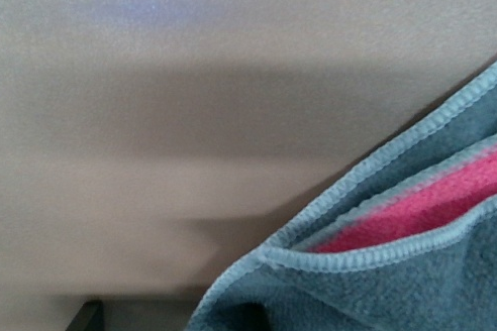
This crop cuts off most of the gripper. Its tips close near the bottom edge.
Query: In the wrist camera, up or down from the end effector centerline, how far is the towel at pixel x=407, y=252 in cm?
Result: 4.5cm up
Query: depth from camera for the towel
[cm]
Result: 10.8cm
Query: Based on this wrist cam shot, is the towel left of where the TCP is now?
Result: No
